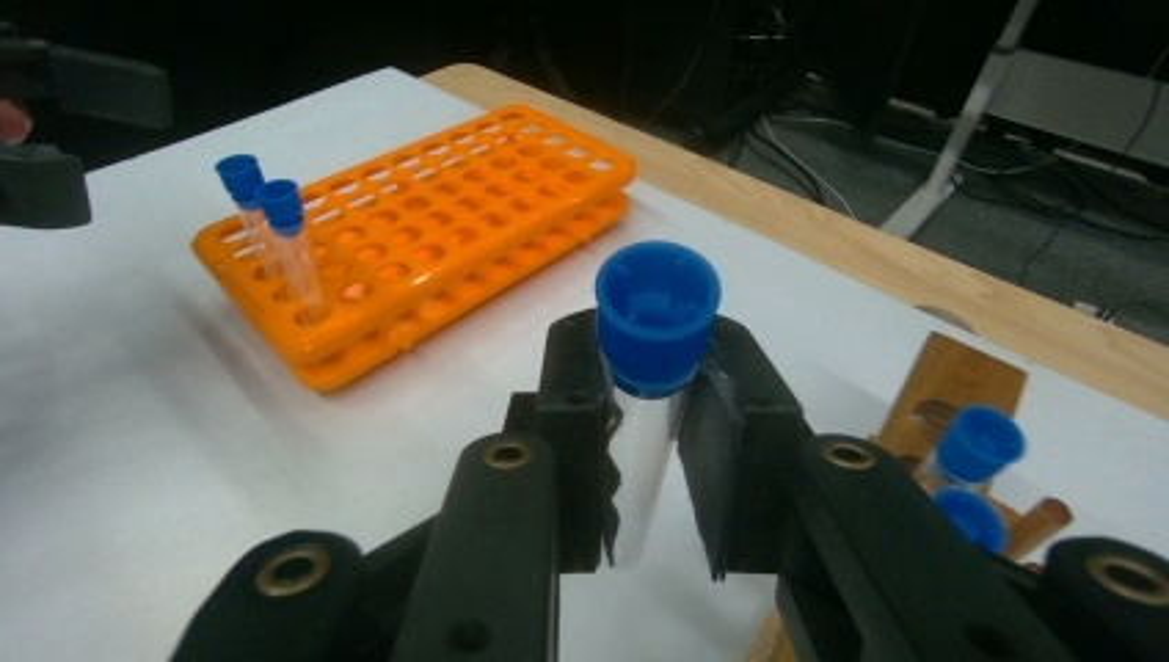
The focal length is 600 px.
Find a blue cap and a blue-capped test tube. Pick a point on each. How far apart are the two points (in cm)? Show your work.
Blue cap: pixel (660, 291), depth ≈ 8.0 cm
Blue-capped test tube: pixel (277, 197), depth ≈ 24.5 cm
Difference in the image plane ≈ 14.5 cm
Depth difference = 24.5 - 8.0 = 16.5 cm
Total distance = sqrt(difference in the image plane^2 + depth difference^2) = sqrt(14.5^2 + 16.5^2) = 22.0 cm
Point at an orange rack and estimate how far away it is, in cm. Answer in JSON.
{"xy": [456, 213], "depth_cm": 34.6}
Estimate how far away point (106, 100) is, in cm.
25.4
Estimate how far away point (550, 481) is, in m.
0.07
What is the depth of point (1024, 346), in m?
0.38
